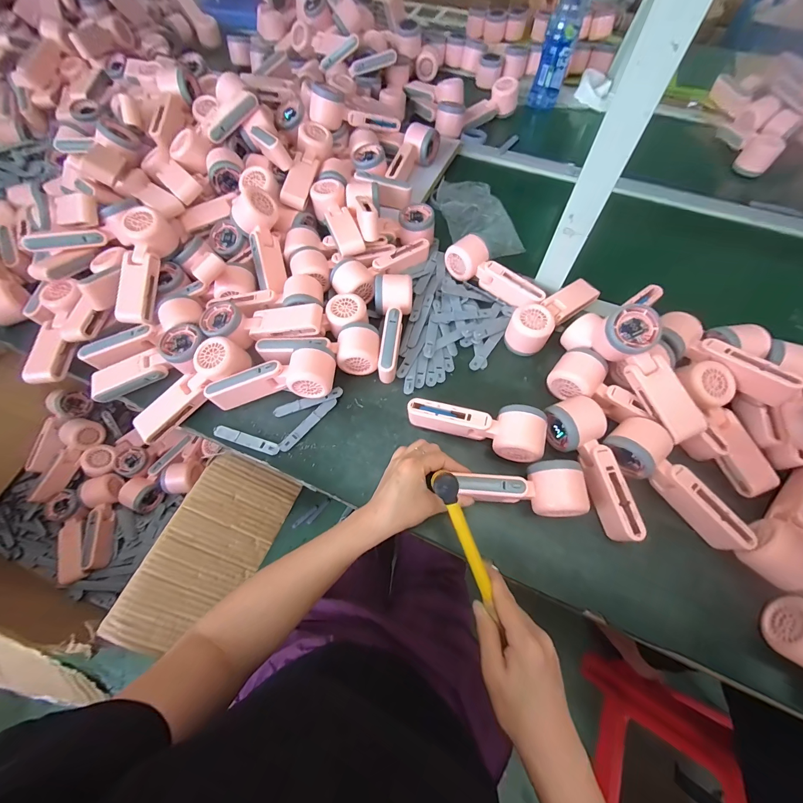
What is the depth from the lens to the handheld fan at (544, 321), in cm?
50.2
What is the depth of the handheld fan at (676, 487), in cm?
39.6
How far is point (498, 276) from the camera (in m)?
0.507
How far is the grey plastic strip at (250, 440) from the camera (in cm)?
44.6
